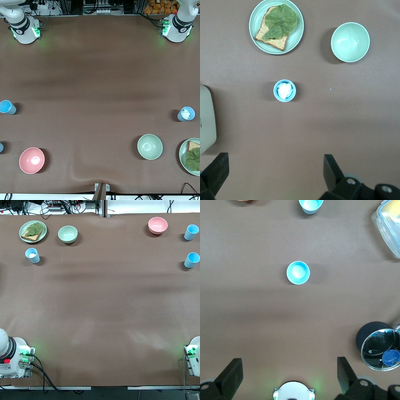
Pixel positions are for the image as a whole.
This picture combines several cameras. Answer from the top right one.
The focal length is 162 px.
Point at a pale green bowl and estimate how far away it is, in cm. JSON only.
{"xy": [350, 42], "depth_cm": 60.0}
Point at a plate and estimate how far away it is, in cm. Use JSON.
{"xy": [295, 37], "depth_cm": 60.4}
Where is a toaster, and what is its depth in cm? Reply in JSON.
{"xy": [200, 121], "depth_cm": 53.5}
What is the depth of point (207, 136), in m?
0.577
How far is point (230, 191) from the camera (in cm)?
70.1
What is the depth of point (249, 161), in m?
0.681
